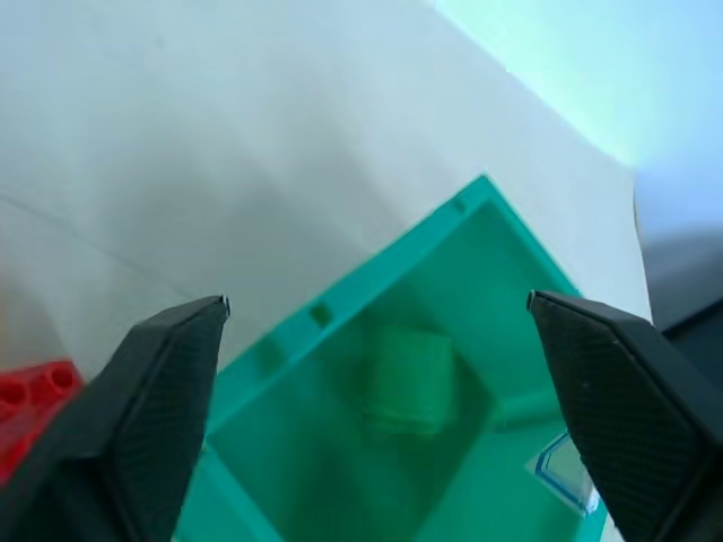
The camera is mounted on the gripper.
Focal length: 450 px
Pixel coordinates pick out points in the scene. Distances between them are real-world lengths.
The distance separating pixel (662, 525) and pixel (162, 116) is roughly 23.9 centimetres.
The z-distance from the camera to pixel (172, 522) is 7.0 centimetres.
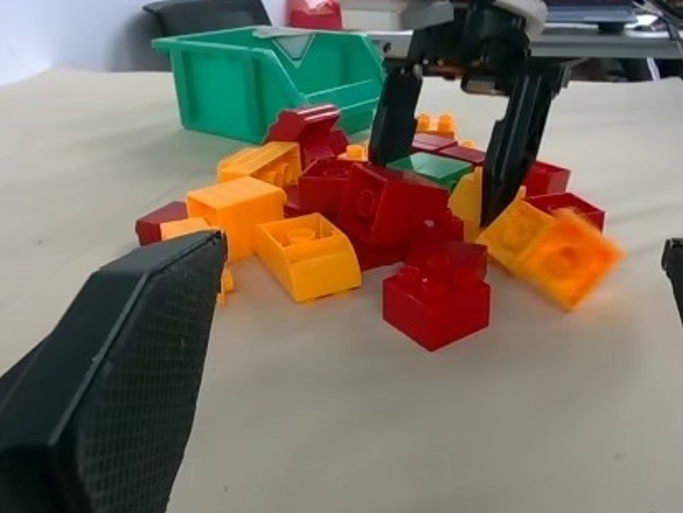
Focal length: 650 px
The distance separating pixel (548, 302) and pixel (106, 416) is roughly 24.4 centimetres.
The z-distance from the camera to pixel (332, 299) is 29.5 centimetres.
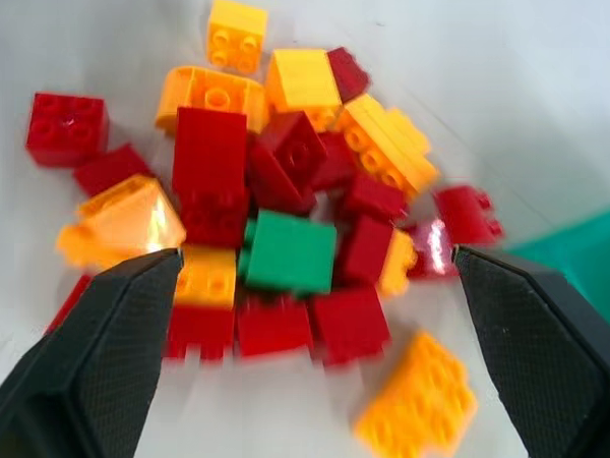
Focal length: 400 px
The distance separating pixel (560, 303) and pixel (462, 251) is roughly 3.5 centimetres.
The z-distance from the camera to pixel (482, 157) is 25.4 centimetres.
